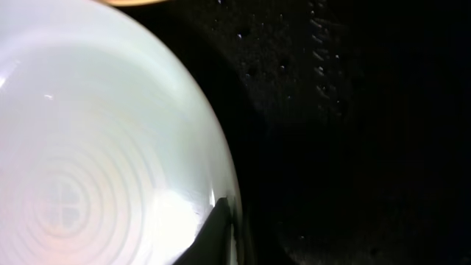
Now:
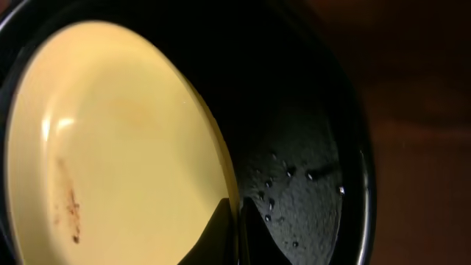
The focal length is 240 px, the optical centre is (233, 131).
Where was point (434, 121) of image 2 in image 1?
out of view
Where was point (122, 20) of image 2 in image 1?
out of view
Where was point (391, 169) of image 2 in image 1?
out of view
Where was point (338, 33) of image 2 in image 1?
out of view
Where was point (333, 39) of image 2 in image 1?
out of view
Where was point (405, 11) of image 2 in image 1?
out of view
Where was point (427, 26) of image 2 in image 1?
out of view
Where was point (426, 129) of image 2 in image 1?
out of view
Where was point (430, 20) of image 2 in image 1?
out of view
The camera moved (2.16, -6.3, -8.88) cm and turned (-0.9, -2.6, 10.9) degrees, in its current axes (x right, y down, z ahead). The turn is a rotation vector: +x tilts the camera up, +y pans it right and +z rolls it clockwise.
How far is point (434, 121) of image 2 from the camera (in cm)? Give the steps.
Same point in image 1: out of view, so can't triangulate
Depth by eye ≈ 15.1 cm
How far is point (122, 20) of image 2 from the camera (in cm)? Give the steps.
Same point in image 1: out of view, so can't triangulate
Depth by eye ≈ 19.0 cm
